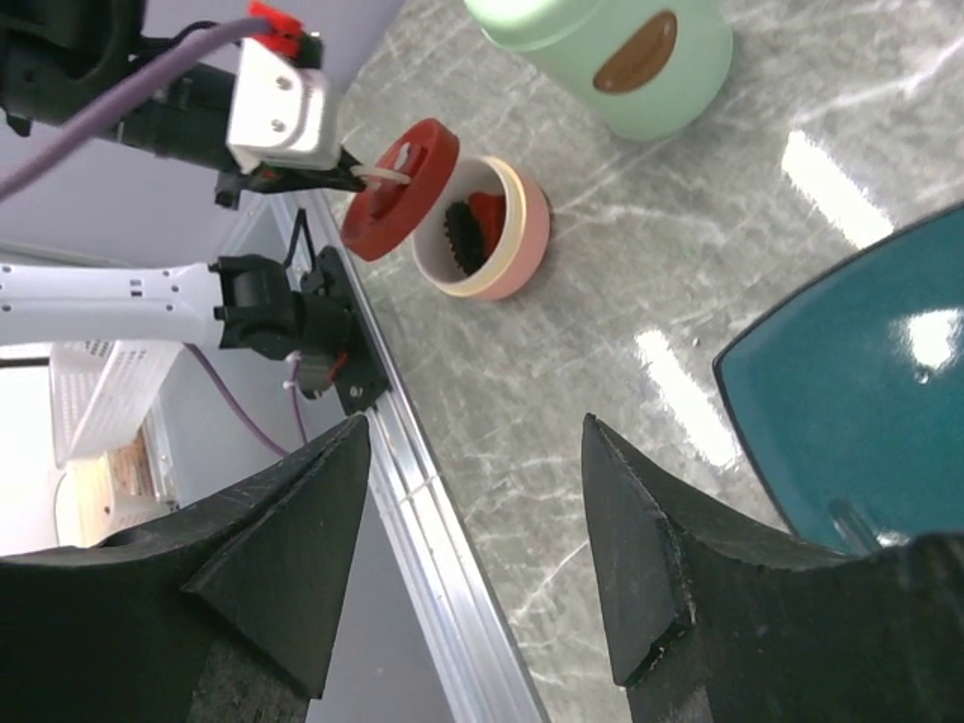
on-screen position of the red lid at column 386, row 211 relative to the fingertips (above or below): above
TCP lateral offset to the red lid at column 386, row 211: left by 7.2 centimeters
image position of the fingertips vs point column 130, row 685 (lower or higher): higher
